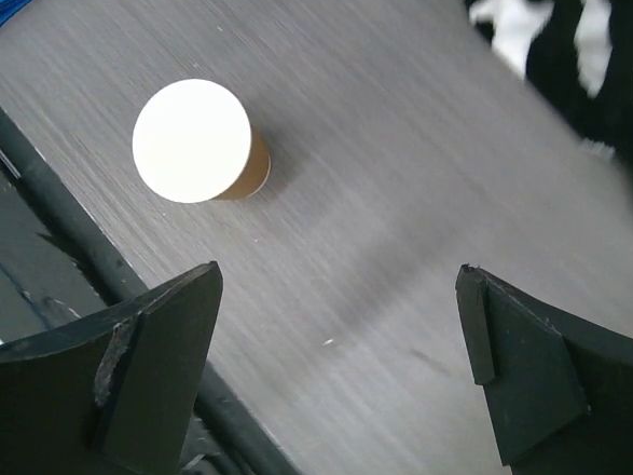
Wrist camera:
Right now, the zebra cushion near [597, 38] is 27 cm from the gripper tips.
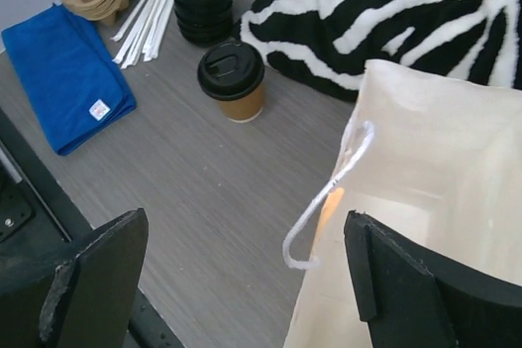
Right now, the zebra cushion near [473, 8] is 38 cm from the gripper tips.
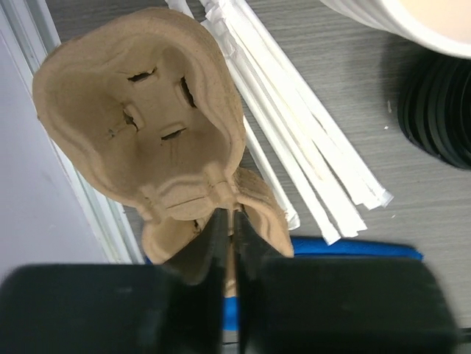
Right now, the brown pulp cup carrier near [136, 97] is 10 cm from the gripper tips.
